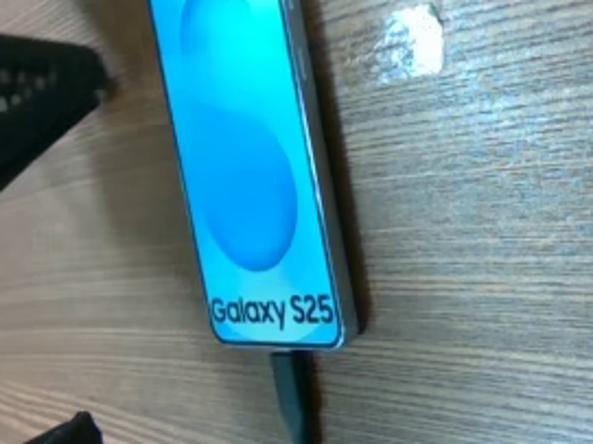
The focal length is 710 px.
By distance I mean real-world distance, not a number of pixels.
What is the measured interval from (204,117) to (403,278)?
90 mm

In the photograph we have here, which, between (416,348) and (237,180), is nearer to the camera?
(416,348)

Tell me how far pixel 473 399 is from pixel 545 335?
0.03m

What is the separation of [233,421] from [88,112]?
131 mm

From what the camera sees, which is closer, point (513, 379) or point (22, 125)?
point (513, 379)

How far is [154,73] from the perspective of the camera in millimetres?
277

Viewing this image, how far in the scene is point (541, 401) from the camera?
172 mm

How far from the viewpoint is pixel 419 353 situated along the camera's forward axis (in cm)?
20.0

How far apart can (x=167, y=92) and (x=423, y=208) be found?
11.2 cm

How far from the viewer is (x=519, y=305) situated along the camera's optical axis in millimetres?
173

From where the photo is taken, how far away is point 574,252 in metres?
0.16

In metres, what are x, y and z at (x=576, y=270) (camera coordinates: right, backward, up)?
(0.066, -0.159, -0.012)

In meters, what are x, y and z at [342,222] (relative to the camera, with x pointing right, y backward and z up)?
(0.015, -0.215, 0.000)

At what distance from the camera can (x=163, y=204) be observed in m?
0.29

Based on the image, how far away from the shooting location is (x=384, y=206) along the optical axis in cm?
20.2

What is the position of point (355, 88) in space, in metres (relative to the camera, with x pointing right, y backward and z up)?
(0.017, -0.203, 0.038)

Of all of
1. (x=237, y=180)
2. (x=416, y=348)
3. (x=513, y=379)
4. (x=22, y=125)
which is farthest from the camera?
(x=22, y=125)

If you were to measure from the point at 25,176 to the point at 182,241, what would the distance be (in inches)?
5.00

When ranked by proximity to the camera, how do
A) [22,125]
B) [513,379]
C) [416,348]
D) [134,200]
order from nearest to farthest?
[513,379] → [416,348] → [22,125] → [134,200]

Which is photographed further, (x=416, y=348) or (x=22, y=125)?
(x=22, y=125)

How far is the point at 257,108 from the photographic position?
22.3cm

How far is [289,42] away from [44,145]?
0.399 ft

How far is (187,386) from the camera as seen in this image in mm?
294
